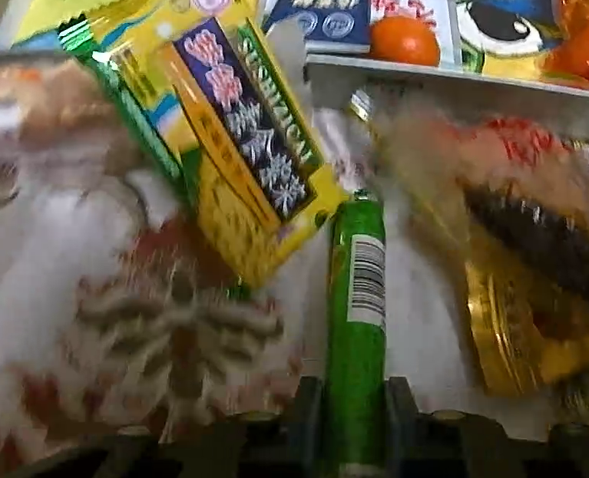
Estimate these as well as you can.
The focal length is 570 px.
Ranking the surface at (371,390) and the gold packet at (525,336) by distance from the camera, which comes out farther? Answer in a sentence.
Of the surface at (371,390) and the gold packet at (525,336), the one farther from the camera is the gold packet at (525,336).
Quick one: depth of the surface at (327,116)? Use inches. Answer in a sentence.
The camera's distance to the surface at (327,116) comes out to 8.9 in.
Could you estimate how far the metal tray at (502,90) is from the camera? Use inches. Answer in a sentence.
Measured from the camera, the metal tray at (502,90) is 8.2 in away.
Quick one: depth of the yellow seaweed pack at (226,122)? Use inches. Answer in a sentence.
Seen from the camera, the yellow seaweed pack at (226,122) lies at a depth of 6.7 in.
How far back from the lens is the small orange fruit at (405,41)? Use inches. Answer in a sentence.
From the lens, the small orange fruit at (405,41) is about 8.4 in away.
